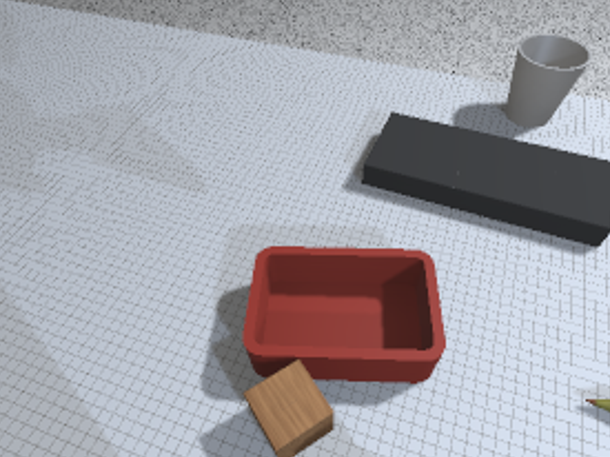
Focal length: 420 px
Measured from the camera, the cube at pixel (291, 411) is 25 centimeters away.
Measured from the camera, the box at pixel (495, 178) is 41 centimeters away.
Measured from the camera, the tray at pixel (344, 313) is 34 centimeters away.
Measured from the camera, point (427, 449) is 27 centimeters away.
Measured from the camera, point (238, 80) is 59 centimeters away.
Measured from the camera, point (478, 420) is 28 centimeters away.
